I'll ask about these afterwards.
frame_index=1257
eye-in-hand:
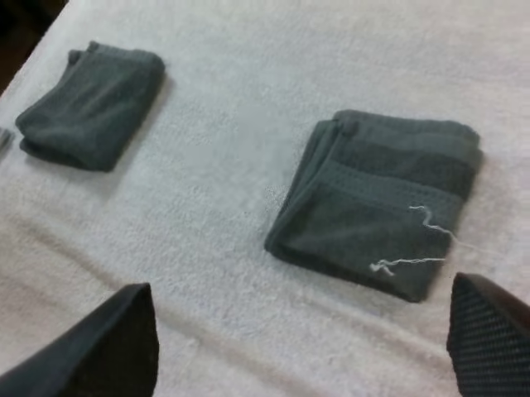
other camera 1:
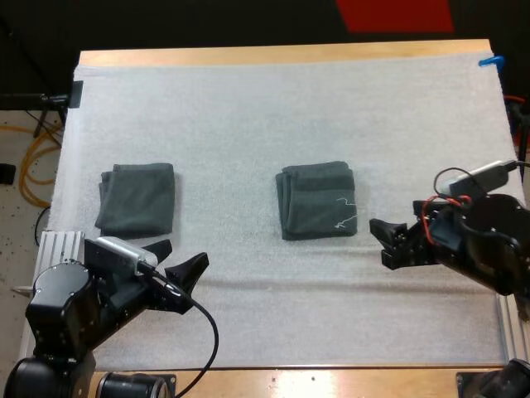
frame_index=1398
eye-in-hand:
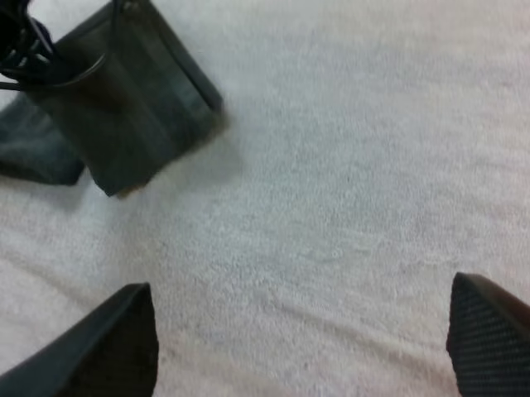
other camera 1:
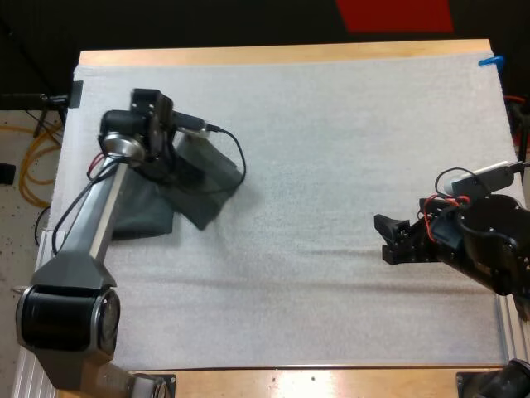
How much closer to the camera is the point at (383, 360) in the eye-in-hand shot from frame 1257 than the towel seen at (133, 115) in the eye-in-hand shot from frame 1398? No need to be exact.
113 millimeters.
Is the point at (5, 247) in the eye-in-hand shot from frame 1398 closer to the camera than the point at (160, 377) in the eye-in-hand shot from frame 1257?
No.
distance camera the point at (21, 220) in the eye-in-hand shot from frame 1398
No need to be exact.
561 millimeters.
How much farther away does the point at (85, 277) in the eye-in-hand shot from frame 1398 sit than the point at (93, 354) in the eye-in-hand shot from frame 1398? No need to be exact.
425 millimeters.
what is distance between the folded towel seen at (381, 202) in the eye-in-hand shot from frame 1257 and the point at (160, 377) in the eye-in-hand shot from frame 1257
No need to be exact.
242 millimeters.
